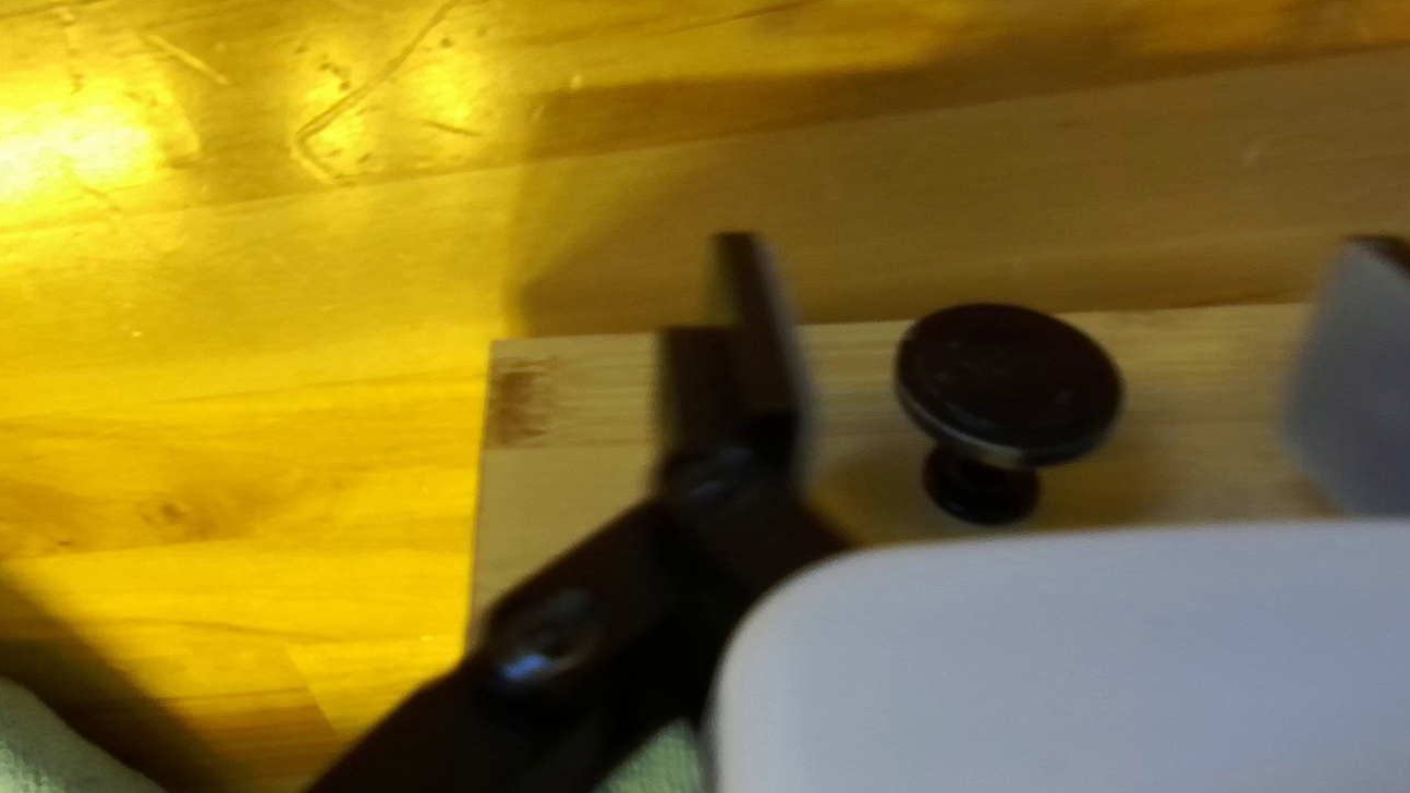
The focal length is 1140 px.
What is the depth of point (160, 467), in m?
0.25
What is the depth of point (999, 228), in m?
0.20
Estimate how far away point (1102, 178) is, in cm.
19.4
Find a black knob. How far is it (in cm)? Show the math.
Position in the image: (1008, 383)
Edges: (925, 432), (1118, 371)
Size in pixels = √((1118 - 925)² + (432 - 371)²) = 202 px
Actual size ≈ 3.0 cm
Depth = focal length · actual size / size in pixels = 1140 · 3.0 / 202 = 16.9 cm
